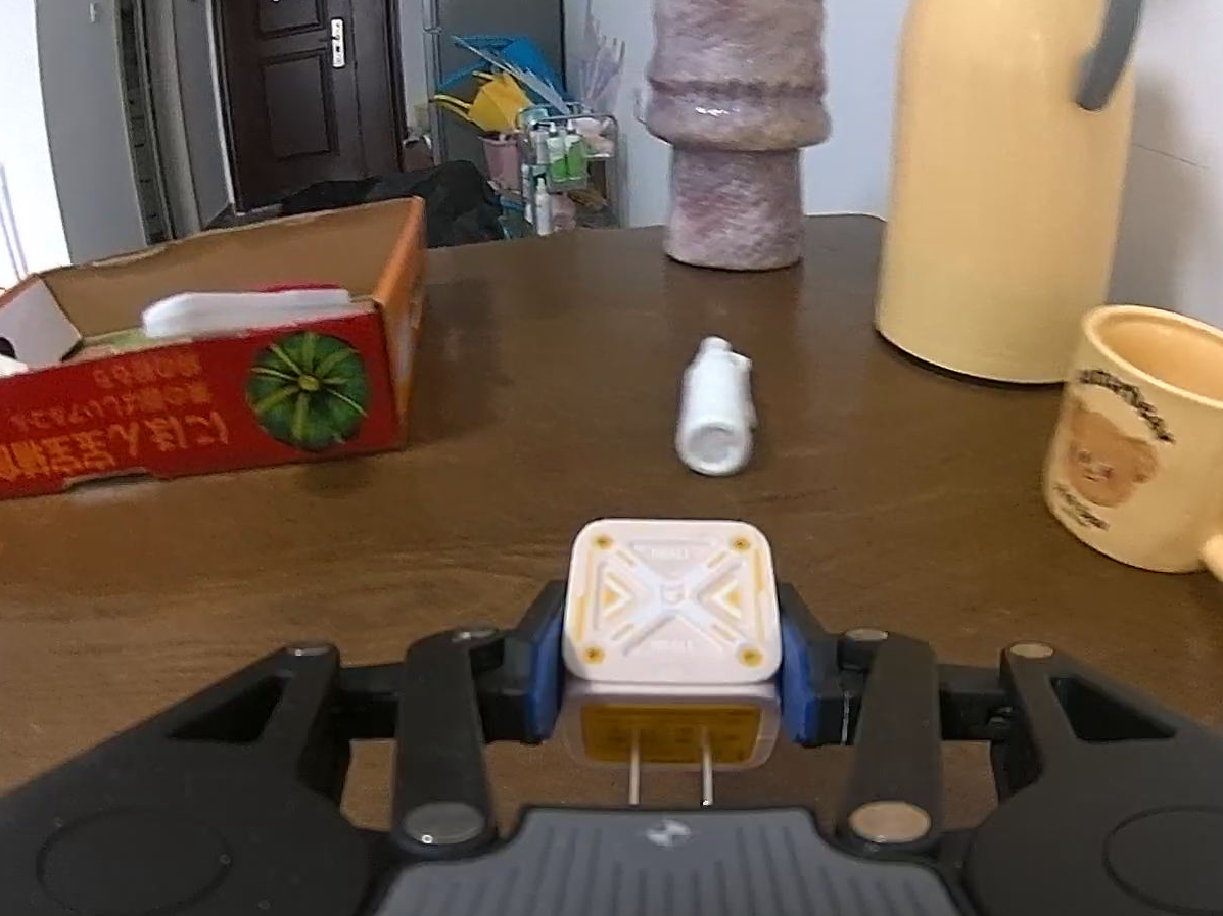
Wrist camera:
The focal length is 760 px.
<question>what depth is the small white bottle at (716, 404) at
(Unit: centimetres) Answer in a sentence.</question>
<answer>The small white bottle at (716, 404) has a depth from the camera of 32 cm.</answer>
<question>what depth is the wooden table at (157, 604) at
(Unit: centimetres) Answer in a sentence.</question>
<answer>The wooden table at (157, 604) has a depth from the camera of 24 cm.</answer>
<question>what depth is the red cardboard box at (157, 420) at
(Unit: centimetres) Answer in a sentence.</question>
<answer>The red cardboard box at (157, 420) has a depth from the camera of 30 cm.</answer>
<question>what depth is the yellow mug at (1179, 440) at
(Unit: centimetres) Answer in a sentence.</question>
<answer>The yellow mug at (1179, 440) has a depth from the camera of 23 cm.</answer>
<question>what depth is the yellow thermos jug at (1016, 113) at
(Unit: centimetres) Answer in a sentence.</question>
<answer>The yellow thermos jug at (1016, 113) has a depth from the camera of 33 cm.</answer>
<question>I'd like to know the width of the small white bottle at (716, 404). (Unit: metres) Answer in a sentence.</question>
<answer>The small white bottle at (716, 404) has a width of 0.03 m.</answer>
